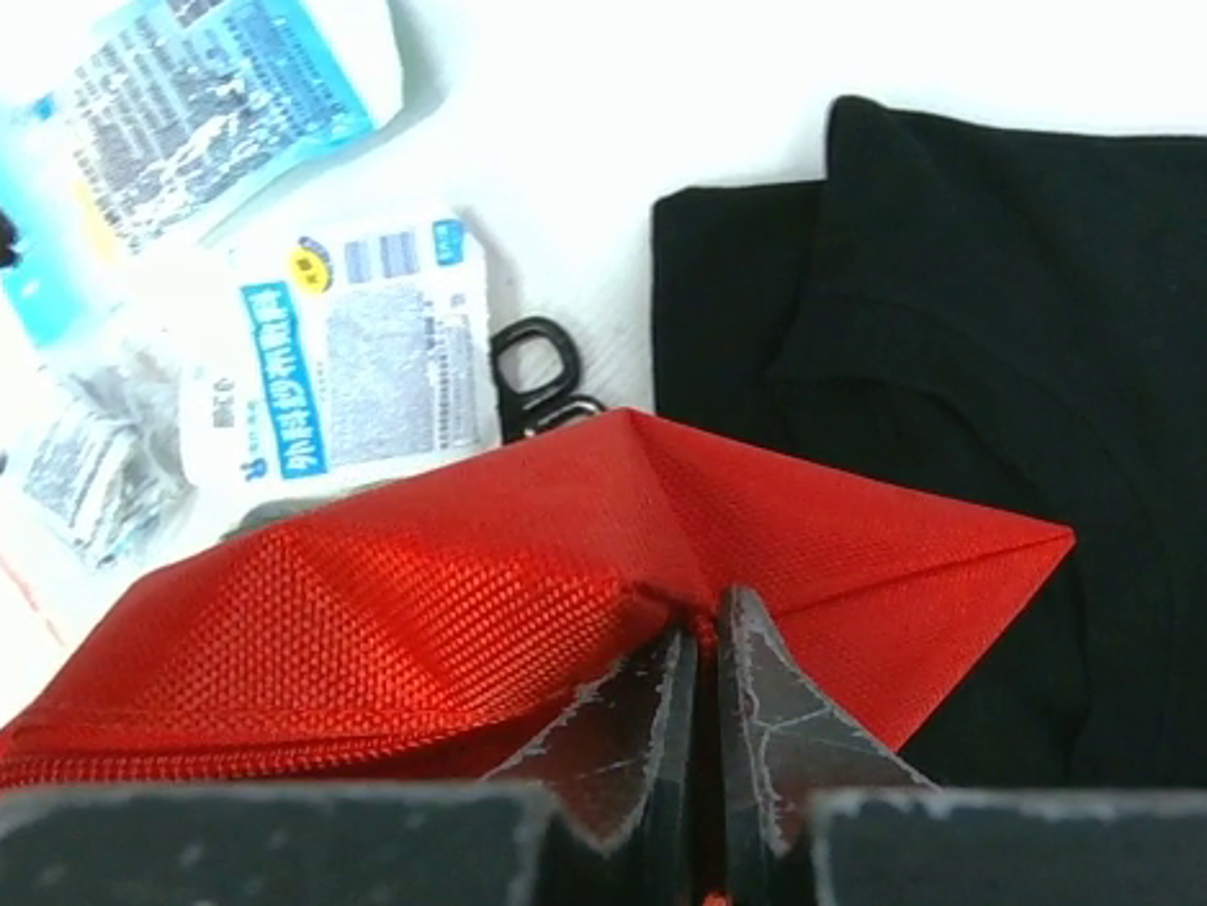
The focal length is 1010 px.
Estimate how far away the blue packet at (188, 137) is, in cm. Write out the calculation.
Actual size ~ 8.2 cm
Edge pixels: (108, 17), (235, 207)
Size in the image = sqrt((235 - 108)**2 + (207 - 17)**2) = 229 px
Distance from the camera = focal length * actual size / size in the image = 1010 * 8.2 / 229 = 36.2 cm
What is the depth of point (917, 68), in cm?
34.2
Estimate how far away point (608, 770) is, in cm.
8.1
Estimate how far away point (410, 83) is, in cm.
35.7
